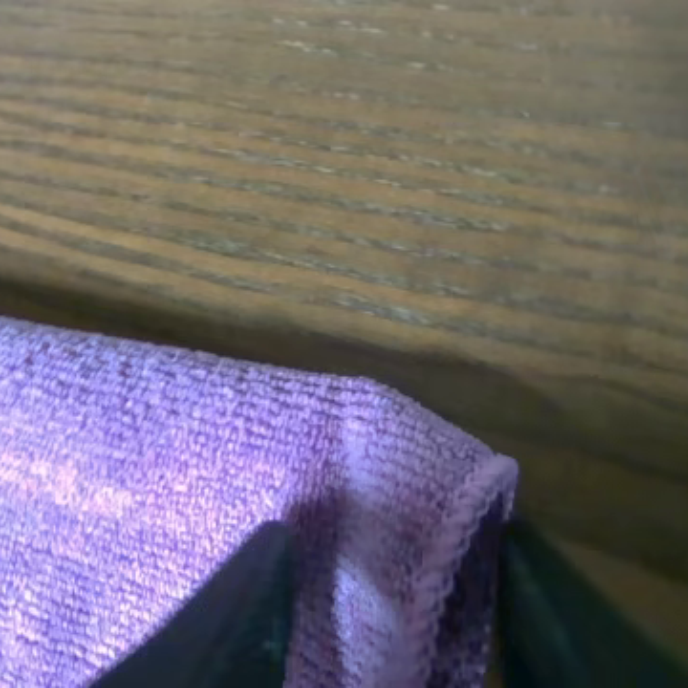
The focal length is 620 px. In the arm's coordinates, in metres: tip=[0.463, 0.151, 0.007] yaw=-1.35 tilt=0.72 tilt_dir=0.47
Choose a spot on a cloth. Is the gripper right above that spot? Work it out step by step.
Cloth: pixel (33, 467)
Going straight down, the gripper lands at: (384, 569)
Offset right in the image ≈ -0.058 m
Offset up in the image ≈ 0.015 m
Image right, in the arm's axes = (cos(yaw), sin(yaw)) = (cos(-1.35), sin(-1.35)) = (0.219, -0.976)
Image up, in the arm's axes = (-sin(yaw), cos(yaw)) = (0.976, 0.219)
Move = offset right * image right + offset up * image up = -0.058 * (0.219, -0.976) + 0.015 * (0.976, 0.219) = (0.002, 0.060) m
Target = tip + move = (0.463, 0.151) + (0.002, 0.060) = (0.465, 0.211) m
Distance to move = sqrt(0.002^2 + 0.060^2) = 0.060 m
Lined up (within 0.02 m)? 0.060 >= 0.02, so no
